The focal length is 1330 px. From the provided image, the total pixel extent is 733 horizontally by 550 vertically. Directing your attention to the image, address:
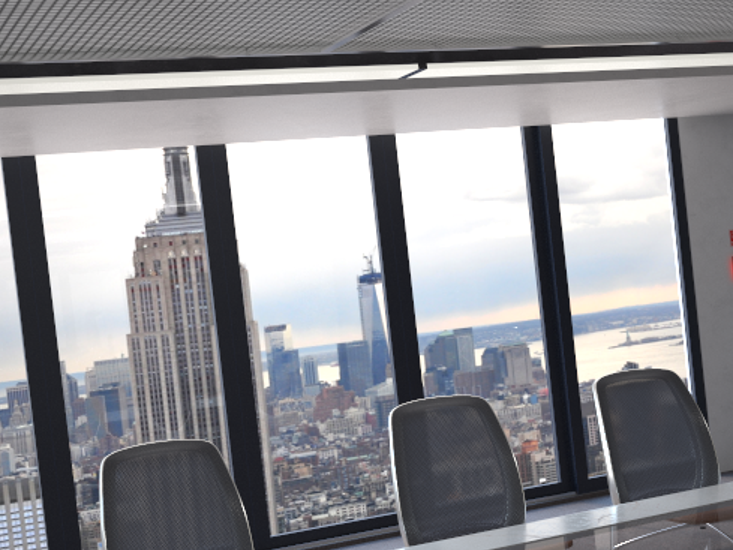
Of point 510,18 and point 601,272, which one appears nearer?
point 510,18

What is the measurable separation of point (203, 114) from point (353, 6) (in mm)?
3326

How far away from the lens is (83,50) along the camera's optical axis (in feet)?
11.8

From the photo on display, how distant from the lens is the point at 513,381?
8924 mm

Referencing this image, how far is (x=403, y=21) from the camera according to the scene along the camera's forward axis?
367 centimetres

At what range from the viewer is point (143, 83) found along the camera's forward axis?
501 centimetres

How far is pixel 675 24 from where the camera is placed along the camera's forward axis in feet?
13.7

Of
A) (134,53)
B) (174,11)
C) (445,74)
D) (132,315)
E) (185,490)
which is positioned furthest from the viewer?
(132,315)

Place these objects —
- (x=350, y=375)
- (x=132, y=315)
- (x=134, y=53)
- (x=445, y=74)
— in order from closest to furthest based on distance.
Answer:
(x=134, y=53) → (x=445, y=74) → (x=132, y=315) → (x=350, y=375)

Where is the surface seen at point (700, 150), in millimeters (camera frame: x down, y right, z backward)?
(-888, 2393, -9516)

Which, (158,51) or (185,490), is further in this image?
(185,490)

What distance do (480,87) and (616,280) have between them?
2901 millimetres

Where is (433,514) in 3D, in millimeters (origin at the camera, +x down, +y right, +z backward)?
(858, 242, -4722)

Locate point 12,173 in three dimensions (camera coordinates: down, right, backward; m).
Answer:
(-0.58, -2.02, -7.68)

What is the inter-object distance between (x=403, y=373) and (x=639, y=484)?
372 centimetres

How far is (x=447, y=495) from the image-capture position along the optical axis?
187 inches

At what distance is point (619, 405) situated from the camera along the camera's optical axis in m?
5.03

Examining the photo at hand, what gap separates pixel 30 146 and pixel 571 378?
156 inches

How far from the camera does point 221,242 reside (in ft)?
26.7

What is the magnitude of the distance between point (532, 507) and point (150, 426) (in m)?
2.64

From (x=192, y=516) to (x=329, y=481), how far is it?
411cm

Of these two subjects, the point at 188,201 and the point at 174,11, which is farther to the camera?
the point at 188,201

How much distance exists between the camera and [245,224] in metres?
8.23
